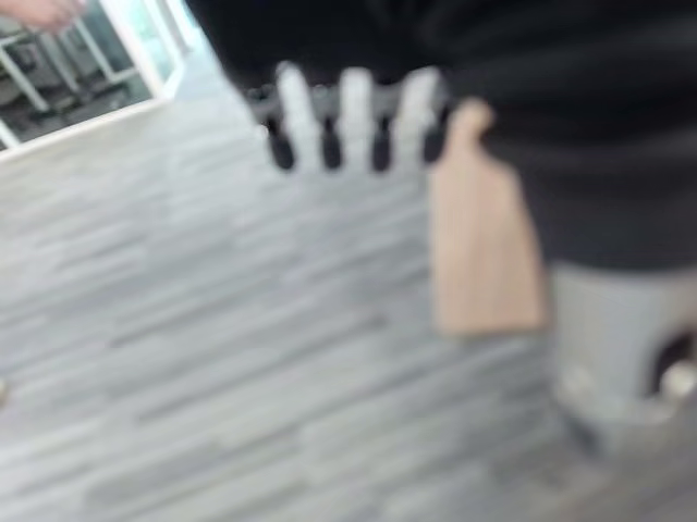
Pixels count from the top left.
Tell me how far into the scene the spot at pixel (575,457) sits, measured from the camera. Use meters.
0.380
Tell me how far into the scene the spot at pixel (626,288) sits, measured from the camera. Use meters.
0.129
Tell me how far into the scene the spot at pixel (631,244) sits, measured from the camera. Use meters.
0.114
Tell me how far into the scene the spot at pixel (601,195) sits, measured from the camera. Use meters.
0.104
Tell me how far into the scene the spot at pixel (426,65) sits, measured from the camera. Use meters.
0.087
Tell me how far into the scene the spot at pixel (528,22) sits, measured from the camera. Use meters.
0.079
